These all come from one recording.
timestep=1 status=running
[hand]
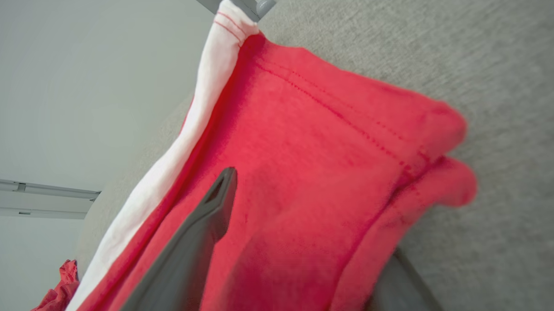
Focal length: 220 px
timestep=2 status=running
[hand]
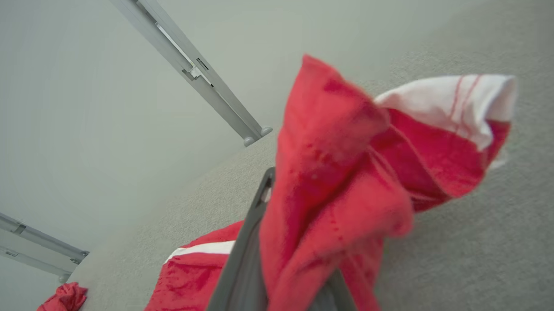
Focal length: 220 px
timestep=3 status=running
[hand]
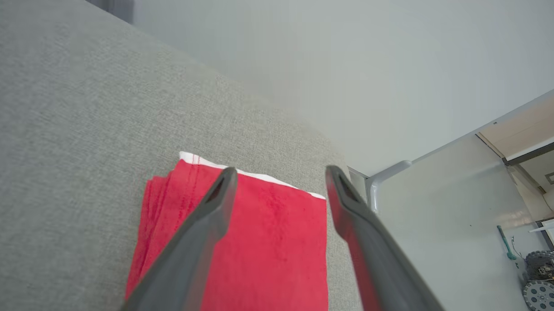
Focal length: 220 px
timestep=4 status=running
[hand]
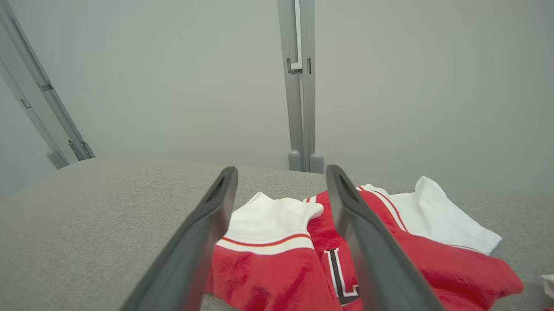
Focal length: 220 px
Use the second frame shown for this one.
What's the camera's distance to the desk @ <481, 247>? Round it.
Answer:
0.13 m
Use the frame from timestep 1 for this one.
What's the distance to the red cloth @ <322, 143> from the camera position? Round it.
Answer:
0.09 m
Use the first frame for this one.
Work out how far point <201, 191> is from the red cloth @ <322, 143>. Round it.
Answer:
0.08 m
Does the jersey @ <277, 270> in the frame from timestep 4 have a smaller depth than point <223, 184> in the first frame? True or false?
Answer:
False
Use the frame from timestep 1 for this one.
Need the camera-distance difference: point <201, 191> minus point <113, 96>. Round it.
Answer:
-0.43 m
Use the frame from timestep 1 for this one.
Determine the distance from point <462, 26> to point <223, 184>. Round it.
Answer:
0.10 m
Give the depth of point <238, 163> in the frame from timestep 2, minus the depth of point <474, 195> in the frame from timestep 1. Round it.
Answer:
0.30 m
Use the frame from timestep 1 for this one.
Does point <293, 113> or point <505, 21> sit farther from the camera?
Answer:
Point <293, 113>
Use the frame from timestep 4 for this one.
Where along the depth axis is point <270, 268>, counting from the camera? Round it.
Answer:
0.17 m
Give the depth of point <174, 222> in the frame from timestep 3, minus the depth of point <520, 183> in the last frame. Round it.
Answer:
-0.37 m
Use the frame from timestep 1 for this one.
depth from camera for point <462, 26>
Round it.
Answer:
0.07 m
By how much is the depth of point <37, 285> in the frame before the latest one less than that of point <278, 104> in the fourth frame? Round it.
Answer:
0.51 m
